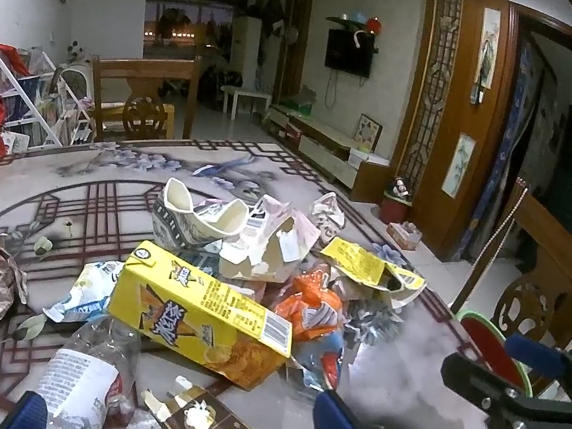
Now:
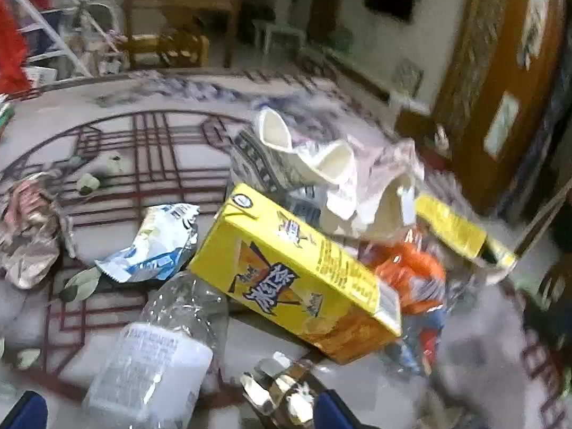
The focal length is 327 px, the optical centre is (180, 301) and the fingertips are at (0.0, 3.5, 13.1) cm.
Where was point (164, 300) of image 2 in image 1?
[85, 334]
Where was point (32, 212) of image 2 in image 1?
out of view
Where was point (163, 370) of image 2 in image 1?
[76, 381]
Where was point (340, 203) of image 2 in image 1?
[233, 252]
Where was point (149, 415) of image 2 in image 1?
[64, 418]
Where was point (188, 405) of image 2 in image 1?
[96, 410]
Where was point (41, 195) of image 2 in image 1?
[0, 252]
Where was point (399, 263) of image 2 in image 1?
[299, 298]
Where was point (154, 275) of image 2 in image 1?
[84, 318]
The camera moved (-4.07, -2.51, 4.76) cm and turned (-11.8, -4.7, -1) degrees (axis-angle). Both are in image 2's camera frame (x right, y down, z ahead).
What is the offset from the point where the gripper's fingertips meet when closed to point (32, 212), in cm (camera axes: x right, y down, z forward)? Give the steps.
Same point in image 1: out of view, so can't triangulate
Depth ≈ 21.9 cm
Right of the camera ≈ -11.0 cm
Down from the camera ≈ -6.6 cm
From the fingertips = (right, down, depth) - fingertips = (-11.0, -6.6, 21.9) - (0.0, 3.5, 13.1) = (-11.0, -10.1, 8.8) cm
Would the fingertips close on that exact spot? no
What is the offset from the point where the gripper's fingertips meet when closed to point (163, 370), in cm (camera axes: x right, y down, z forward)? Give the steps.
Same point in image 1: (76, 381)
Lens distortion: small
With the camera's turn undone = (76, 381) rotated by (11.8, 4.7, 1) degrees = (107, 310)
Shift in y = 310 - 370 = -60 px
Pixels from centre = 310 - 301 = 9 px
Depth = (focal length × move down - pixels from centre × move ahead) / shift = (327 × (-2.51) - 9 × 4.76) / (-60) = (-820.77 - 42.84) / (-60) = -863.61 / (-60) = 14.4 cm
Right of the camera = (x - centre x) × depth / focal length = (163 - 180) × 14.4 / 327 = -0.7 cm
Down from the camera = (y - centre y) × depth / focal length = (370 - 301) × 14.4 / 327 = 3.0 cm
From the fingertips = (right, down, depth) - fingertips = (-0.7, 3.0, 14.4) - (0.0, 3.5, 13.1) = (-0.7, -0.5, 1.3) cm
Would the fingertips close on that exact spot? maybe
